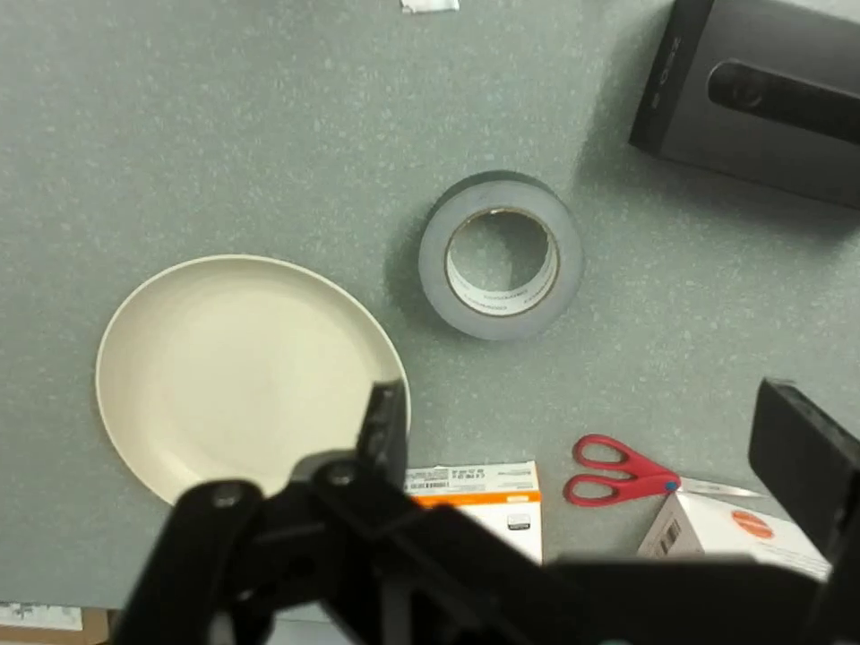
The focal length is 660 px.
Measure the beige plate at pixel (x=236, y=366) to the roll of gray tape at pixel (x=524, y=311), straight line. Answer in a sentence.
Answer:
Going straight from the beige plate at pixel (x=236, y=366) to the roll of gray tape at pixel (x=524, y=311) covers 24.5 centimetres.
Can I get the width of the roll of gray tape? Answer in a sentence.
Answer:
To grasp the roll of gray tape, the gripper must open about 11.2 centimetres.
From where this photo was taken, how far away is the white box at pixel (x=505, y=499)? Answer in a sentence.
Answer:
The depth at the white box at pixel (x=505, y=499) is 53.5 centimetres.
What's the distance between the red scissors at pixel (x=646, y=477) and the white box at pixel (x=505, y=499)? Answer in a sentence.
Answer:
As the crow flies, the red scissors at pixel (x=646, y=477) to the white box at pixel (x=505, y=499) is 12.8 centimetres.
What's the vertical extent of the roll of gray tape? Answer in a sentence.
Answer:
As it sits, the roll of gray tape is 5.3 centimetres tall.
